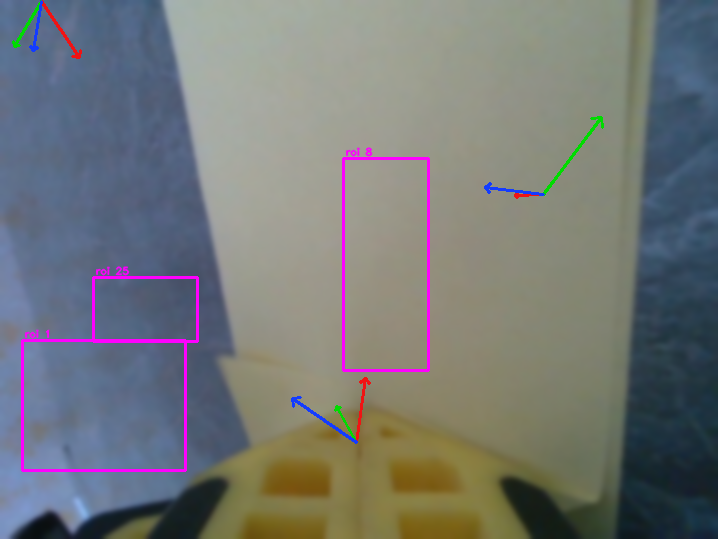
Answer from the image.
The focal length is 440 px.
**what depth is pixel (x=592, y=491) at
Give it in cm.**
6.1cm

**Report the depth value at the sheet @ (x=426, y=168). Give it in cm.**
6.8cm

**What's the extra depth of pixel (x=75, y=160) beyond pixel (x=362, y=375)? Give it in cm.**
12.1cm

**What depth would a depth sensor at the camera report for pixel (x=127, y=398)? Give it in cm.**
24.9cm

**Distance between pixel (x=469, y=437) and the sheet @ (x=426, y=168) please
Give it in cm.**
4.5cm

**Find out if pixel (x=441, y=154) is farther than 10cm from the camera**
Nope

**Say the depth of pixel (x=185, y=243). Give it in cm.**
14.0cm

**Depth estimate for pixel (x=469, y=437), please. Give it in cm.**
7.4cm

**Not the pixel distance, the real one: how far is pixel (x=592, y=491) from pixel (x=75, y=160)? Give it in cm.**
24.4cm

